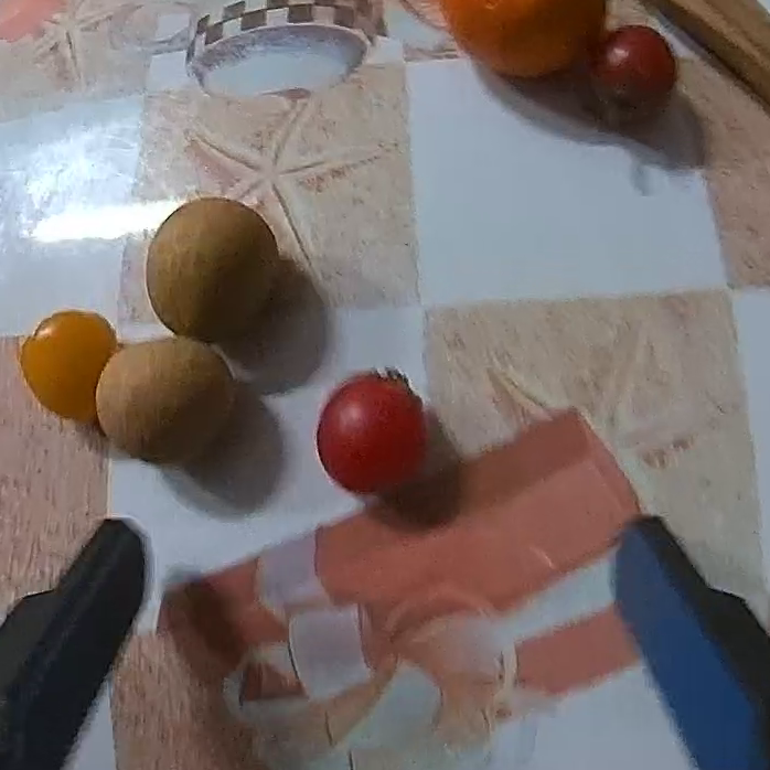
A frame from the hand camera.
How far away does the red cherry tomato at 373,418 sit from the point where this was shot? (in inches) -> approx. 4.5 inches
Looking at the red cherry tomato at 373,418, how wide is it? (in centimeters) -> approx. 1.9 centimeters
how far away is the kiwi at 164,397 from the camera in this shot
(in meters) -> approx. 0.115 meters
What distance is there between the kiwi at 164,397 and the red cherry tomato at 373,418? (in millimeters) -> approx. 37 millimeters
